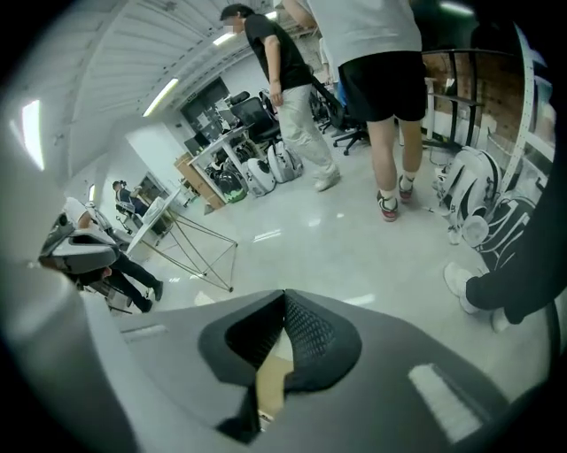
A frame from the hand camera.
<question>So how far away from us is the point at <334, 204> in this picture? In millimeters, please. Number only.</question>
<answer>971</answer>
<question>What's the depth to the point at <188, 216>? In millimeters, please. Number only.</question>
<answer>2343</answer>
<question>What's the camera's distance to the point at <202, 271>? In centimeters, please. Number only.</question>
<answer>110.8</answer>
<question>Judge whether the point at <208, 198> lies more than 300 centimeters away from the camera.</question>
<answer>No.</answer>
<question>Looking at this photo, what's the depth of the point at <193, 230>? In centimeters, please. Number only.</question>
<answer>175.6</answer>
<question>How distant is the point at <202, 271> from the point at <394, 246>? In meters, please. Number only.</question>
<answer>1.509</answer>
